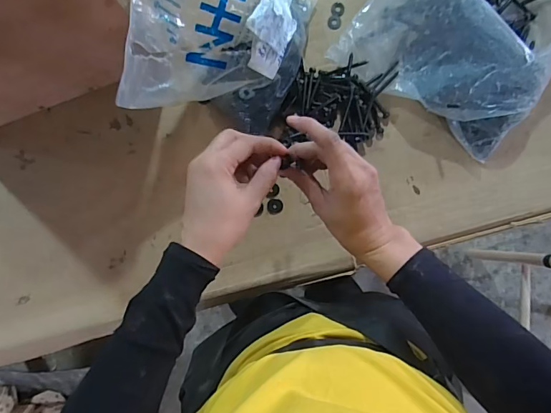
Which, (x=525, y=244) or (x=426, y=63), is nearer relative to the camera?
(x=426, y=63)

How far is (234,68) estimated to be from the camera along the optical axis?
0.49 m

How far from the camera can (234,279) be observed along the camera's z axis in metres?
0.56

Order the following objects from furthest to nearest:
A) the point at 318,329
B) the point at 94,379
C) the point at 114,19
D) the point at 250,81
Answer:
the point at 250,81
the point at 114,19
the point at 318,329
the point at 94,379

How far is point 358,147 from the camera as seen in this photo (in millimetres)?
570

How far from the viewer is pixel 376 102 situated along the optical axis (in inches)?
22.22

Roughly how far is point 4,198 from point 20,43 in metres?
0.24

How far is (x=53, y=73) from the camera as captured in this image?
51.4 centimetres

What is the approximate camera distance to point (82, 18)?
0.43 metres

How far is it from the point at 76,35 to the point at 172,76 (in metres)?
0.11

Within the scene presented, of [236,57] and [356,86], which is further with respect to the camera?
[356,86]

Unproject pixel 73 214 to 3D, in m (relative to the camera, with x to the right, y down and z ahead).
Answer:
(-0.280, 0.010, 0.575)

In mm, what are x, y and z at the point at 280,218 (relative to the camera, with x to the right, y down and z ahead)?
(6, 16, 566)

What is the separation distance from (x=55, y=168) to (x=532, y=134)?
2.175 ft

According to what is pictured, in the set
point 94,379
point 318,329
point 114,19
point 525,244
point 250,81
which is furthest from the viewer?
point 525,244

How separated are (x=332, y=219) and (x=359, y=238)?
0.105ft

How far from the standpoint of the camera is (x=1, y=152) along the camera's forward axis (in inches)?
23.08

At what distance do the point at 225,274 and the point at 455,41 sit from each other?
0.42 m

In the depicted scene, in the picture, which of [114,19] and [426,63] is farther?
[426,63]

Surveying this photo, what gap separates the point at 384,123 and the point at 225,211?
30.6 cm

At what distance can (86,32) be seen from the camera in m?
0.46

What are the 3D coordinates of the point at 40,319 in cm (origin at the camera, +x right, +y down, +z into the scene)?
(-31.8, 15.3, 56.3)

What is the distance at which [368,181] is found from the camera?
1.278 ft
